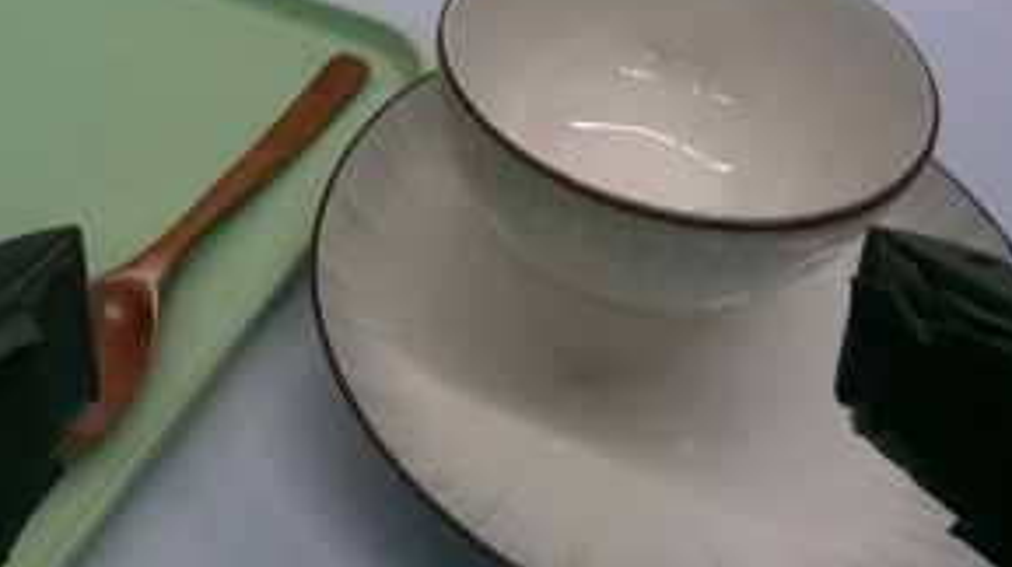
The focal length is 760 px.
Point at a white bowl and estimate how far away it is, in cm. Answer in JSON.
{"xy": [695, 124], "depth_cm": 22.8}
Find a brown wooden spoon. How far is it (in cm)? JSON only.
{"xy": [127, 288], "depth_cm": 20.5}
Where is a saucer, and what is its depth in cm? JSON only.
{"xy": [625, 442], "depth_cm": 18.4}
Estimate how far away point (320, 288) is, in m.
0.185
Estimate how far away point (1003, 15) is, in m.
0.315
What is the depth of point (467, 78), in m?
0.204
